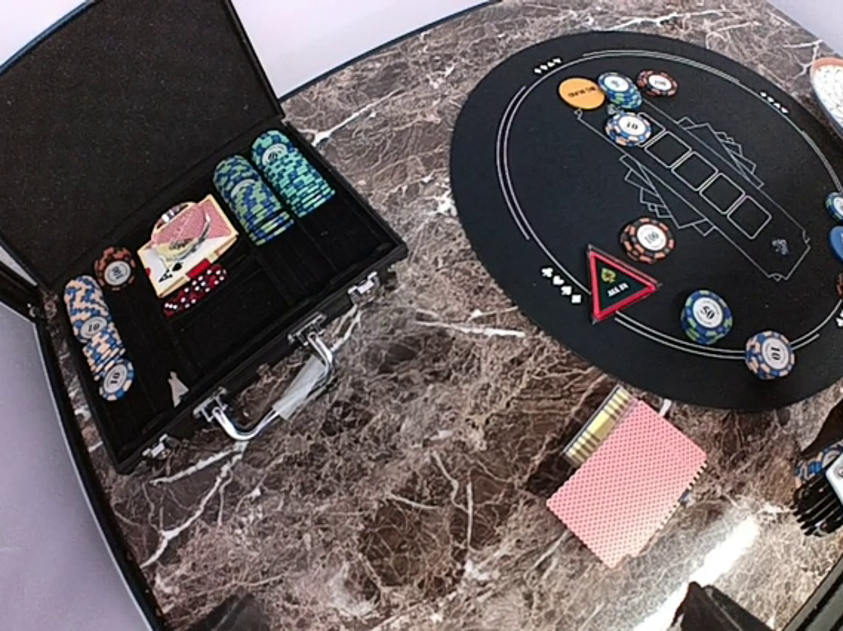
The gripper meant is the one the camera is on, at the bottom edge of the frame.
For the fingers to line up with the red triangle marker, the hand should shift 12.6 centimeters to the right.
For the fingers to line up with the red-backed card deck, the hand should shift 10.6 centimeters to the right.
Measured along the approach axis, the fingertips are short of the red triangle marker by 33.0 centimeters.
